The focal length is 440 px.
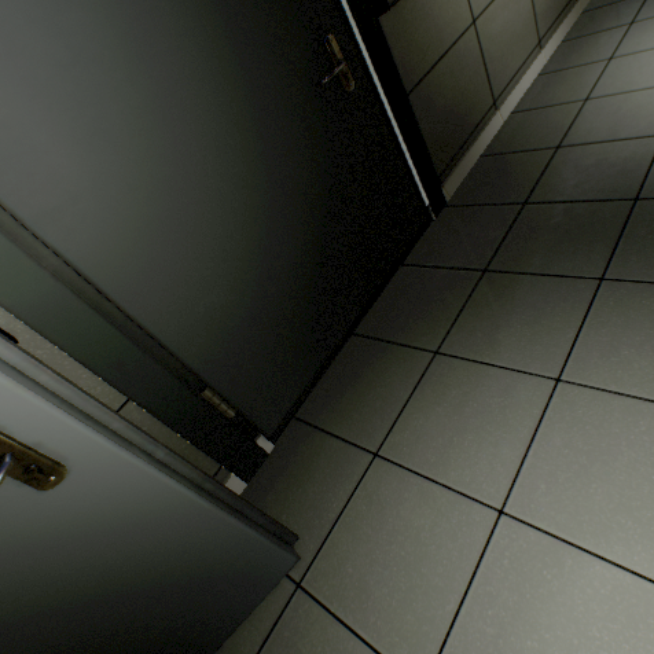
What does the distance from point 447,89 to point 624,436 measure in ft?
6.73

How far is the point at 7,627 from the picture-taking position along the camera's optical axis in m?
1.05

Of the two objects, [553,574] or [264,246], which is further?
[264,246]

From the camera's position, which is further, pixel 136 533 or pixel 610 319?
pixel 610 319

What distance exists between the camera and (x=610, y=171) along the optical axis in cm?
204

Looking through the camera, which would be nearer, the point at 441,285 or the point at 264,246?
the point at 264,246

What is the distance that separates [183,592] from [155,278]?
0.95 m

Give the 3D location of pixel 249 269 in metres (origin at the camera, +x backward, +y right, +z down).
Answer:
(-1.74, -0.29, -0.22)

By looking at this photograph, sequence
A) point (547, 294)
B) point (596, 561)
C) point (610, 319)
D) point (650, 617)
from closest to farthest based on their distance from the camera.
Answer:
point (650, 617) → point (596, 561) → point (610, 319) → point (547, 294)

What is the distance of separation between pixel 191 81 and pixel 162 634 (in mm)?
1690

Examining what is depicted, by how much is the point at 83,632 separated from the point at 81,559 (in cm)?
23

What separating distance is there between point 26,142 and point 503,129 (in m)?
2.65

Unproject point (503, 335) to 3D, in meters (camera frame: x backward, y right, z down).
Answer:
(-1.72, 0.71, 0.04)

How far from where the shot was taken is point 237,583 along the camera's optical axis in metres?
1.38

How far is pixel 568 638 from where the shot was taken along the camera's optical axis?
1028 mm

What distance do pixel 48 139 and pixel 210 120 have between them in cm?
50

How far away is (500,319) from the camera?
1.78m

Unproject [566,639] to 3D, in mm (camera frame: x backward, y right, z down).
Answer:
(-1028, 584, 758)

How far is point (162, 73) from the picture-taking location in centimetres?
142

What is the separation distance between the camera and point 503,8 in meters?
2.70

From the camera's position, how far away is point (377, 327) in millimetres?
2132

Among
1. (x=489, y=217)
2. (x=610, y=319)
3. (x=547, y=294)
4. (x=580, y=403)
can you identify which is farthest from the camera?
(x=489, y=217)

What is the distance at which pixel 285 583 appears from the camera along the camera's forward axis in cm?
150
